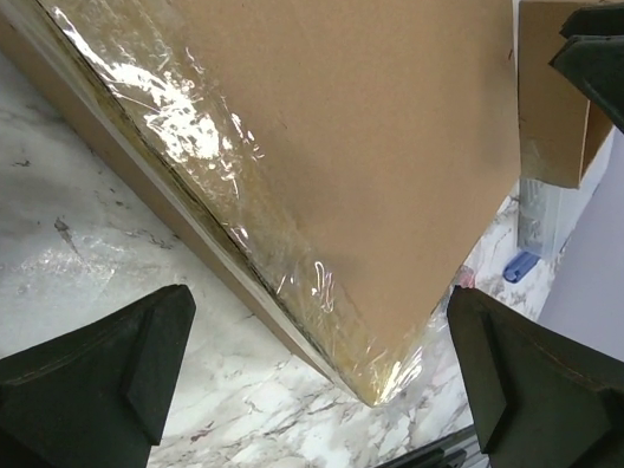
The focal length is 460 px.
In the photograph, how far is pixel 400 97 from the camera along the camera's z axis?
6.84 inches

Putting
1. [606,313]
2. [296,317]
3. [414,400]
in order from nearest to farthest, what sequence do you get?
[296,317], [414,400], [606,313]

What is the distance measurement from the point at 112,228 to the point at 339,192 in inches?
3.32

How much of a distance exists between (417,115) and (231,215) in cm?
9.6

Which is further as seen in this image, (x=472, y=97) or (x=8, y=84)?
(x=472, y=97)

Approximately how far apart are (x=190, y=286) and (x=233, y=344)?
49 millimetres

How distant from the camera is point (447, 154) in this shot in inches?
8.60

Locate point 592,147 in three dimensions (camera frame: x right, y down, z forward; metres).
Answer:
(0.297, -0.092, 0.469)

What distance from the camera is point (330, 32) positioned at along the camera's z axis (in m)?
0.138

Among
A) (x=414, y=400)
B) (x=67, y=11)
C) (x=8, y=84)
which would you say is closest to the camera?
(x=67, y=11)

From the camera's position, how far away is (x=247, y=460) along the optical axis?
283 mm

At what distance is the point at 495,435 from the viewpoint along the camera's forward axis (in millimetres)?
104

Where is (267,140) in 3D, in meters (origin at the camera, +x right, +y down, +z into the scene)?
(-0.012, -0.027, 0.133)

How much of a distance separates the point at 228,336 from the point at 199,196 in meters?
0.131

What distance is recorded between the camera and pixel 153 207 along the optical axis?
0.179 metres

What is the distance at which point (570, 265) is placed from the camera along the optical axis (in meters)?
0.824

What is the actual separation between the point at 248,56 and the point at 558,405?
0.342 feet

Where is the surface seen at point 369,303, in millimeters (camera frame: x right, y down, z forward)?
(25, 30, 203)

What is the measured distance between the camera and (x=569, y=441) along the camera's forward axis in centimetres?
7.0

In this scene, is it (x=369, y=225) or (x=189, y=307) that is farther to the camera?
(x=369, y=225)

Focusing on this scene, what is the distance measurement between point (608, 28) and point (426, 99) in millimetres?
106

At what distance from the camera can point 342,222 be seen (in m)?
0.171

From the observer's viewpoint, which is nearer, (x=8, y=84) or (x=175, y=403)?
(x=8, y=84)
